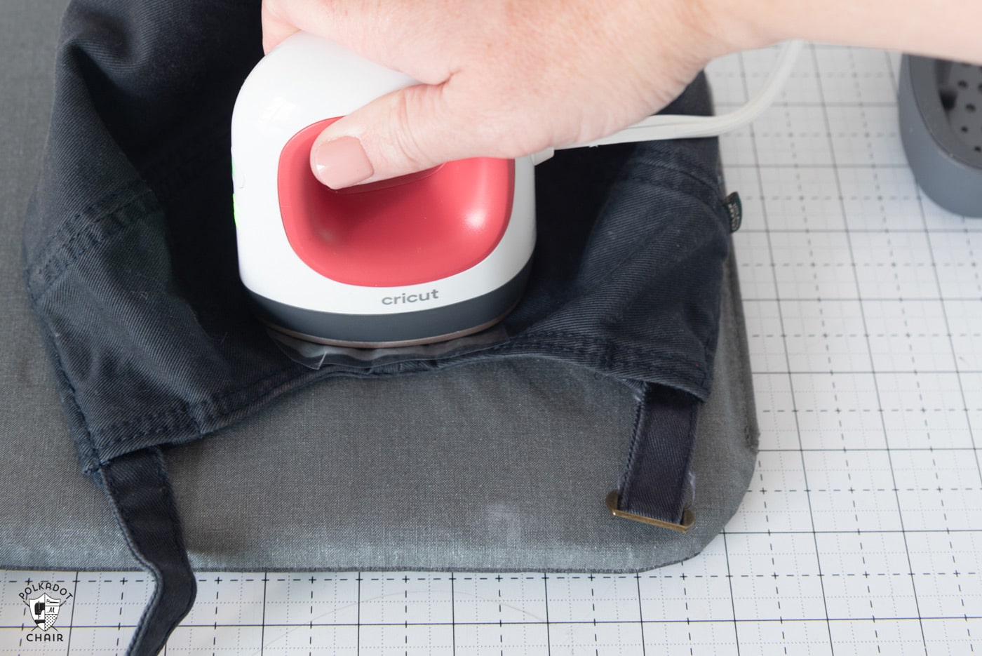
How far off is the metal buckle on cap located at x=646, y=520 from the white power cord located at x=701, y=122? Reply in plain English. 118 mm
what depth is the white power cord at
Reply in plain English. That's 350 mm.
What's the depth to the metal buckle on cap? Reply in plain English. It's 324 mm away.
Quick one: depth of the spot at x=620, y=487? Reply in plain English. Its depth is about 327 mm.
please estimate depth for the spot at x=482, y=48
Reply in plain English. 275 mm from the camera.
